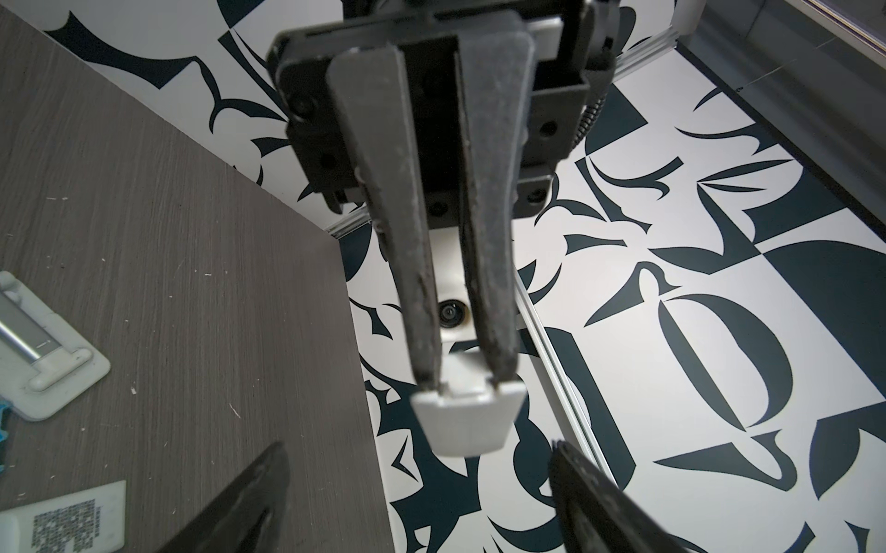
Does the right half of the photo contain more or less of the speckled code label located at (67, 529) than the left half? -> Less.
If you ran np.fliplr on the photo, which side would the remote located at (111, 507) appear on, left or right? -> Right.
